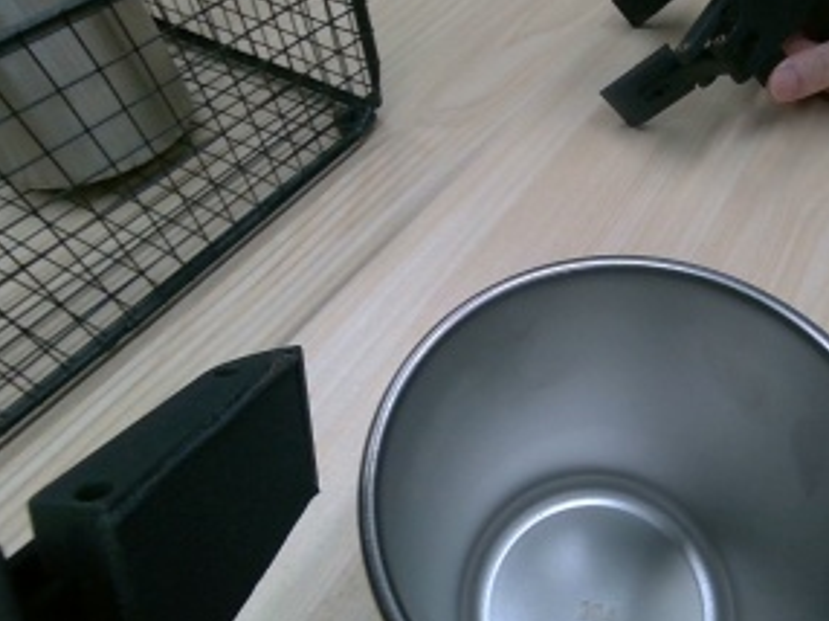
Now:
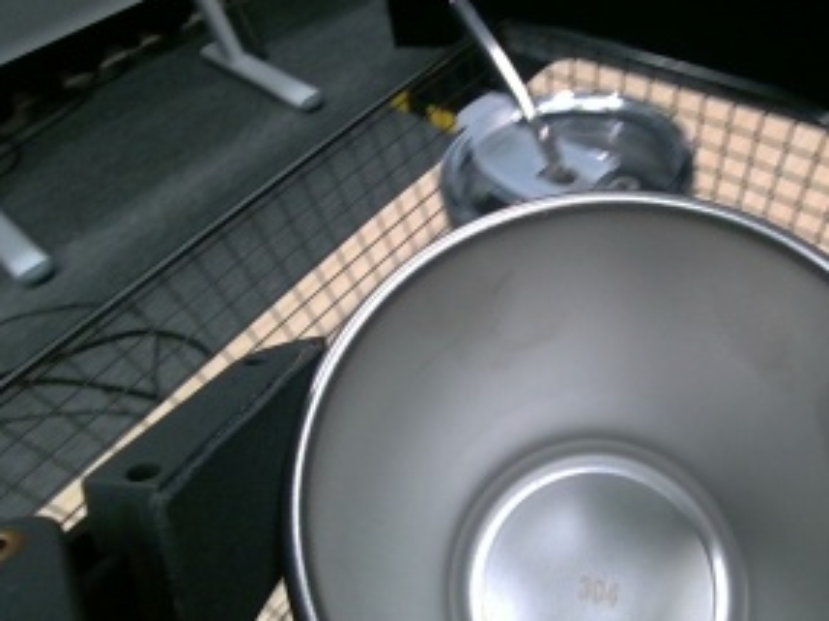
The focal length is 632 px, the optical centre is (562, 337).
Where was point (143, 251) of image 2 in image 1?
out of view
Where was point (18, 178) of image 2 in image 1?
out of view
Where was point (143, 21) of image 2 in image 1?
out of view
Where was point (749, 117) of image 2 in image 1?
out of view
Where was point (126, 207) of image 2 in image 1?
out of view
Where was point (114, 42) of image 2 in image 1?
out of view
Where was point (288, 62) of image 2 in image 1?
out of view
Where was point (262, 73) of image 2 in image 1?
out of view
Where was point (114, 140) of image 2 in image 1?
out of view
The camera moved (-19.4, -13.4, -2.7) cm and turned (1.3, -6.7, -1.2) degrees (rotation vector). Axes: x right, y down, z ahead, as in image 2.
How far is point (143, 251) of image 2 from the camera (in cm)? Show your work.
Match in image 1: out of view, so can't triangulate
Depth ~ 133.1 cm
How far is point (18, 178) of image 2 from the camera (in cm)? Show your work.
Match in image 1: out of view, so can't triangulate
Depth ~ 150.4 cm
